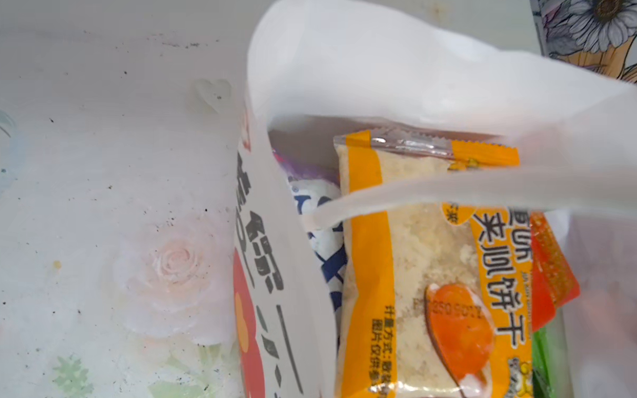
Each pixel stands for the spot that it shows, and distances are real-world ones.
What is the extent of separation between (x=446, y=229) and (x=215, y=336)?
0.823ft

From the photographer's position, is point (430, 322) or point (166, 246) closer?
point (430, 322)

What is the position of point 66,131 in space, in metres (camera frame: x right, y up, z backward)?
(-0.210, 0.051, -0.307)

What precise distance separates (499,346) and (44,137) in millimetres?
352

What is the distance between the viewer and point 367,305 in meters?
0.117

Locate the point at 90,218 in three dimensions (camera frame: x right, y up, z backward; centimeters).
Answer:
(-18.9, -1.6, -29.8)

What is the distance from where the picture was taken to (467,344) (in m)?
0.117

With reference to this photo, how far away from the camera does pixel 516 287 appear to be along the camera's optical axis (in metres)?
0.128

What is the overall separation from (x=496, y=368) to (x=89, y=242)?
30.6cm

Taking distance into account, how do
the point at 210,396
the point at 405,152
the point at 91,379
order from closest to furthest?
the point at 405,152, the point at 91,379, the point at 210,396

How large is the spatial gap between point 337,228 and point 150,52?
1.004 ft

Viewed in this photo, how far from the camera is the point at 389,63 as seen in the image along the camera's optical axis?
12.7 cm

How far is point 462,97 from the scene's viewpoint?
0.462 ft

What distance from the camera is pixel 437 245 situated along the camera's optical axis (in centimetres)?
12.9

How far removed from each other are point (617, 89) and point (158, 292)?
328 millimetres

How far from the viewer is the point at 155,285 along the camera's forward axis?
304 mm

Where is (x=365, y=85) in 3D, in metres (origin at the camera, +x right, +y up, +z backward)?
(0.017, 0.038, -0.132)

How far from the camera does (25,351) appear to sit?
0.262 m

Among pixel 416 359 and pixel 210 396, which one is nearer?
pixel 416 359

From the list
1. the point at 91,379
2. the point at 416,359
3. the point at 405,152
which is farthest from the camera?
the point at 91,379

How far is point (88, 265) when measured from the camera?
28.9 cm

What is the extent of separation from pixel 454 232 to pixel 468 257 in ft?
0.034

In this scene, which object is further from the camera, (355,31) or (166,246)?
(166,246)
